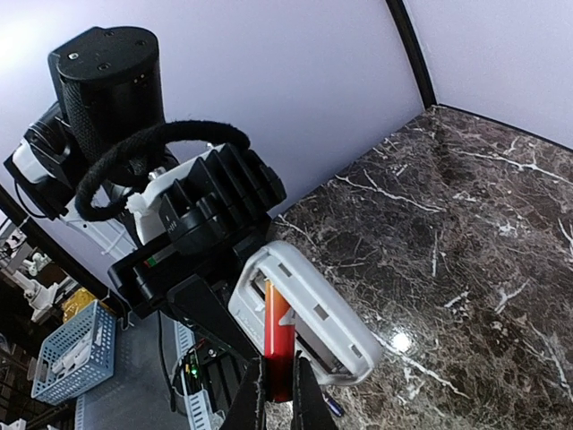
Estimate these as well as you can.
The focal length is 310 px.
How far does point x=264, y=37 lie from the point of view of this shot, in m?
=> 0.561 m
How far does point x=396, y=38 lie from the point of view of this shot, in m?
=> 0.655 m
How far does point x=368, y=68 lie from the point of view of this shot, in m?
=> 0.668 m
How far does point x=123, y=94 lie from the point of view of this shot, in m?
=> 0.131 m
How far does point x=56, y=296 lie from the point of view of this shot, in m?
=> 1.029 m
